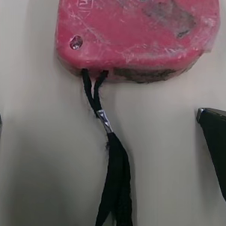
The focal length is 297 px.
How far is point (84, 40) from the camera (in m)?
0.099
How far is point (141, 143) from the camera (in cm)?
9.9
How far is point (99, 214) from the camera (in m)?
0.090
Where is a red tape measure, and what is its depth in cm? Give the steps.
Location: (137, 4)
Opposite edges: (59, 6), (219, 13)
Size in the image = √((219 − 59)² + (13 − 6)²) = 160 px
Actual size ≈ 5.7 cm
Depth = focal length × actual size / size in the image = 297 × 5.7 / 160 = 10.6 cm
